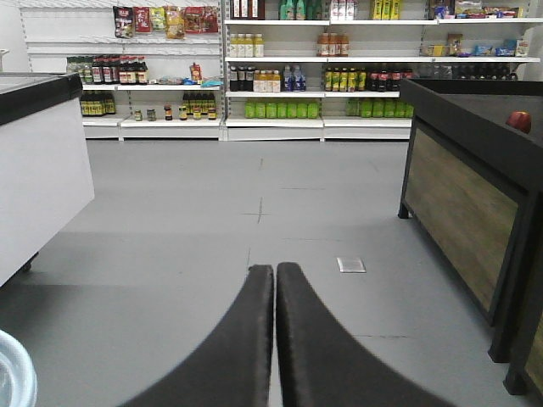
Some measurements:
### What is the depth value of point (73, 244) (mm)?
Depth: 2099 mm.

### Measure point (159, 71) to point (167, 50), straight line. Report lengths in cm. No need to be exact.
Looks like 22 cm.

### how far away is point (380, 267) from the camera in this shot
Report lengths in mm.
Roughly 1909 mm.

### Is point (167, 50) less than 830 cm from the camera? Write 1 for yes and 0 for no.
1

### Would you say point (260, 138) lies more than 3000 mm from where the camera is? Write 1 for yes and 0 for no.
1

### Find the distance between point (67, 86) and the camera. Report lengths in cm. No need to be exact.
The camera is 154 cm from point (67, 86).

